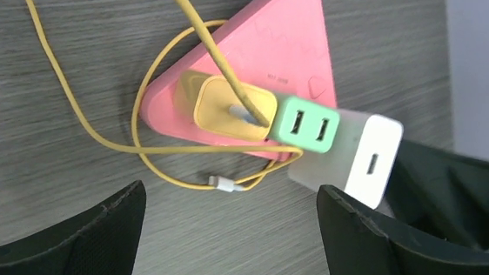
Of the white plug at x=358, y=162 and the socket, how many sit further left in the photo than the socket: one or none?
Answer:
none
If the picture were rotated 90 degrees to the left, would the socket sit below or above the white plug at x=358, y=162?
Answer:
below
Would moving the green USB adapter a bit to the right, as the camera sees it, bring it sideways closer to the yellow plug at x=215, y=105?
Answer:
no
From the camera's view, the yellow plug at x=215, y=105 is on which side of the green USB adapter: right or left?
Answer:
left
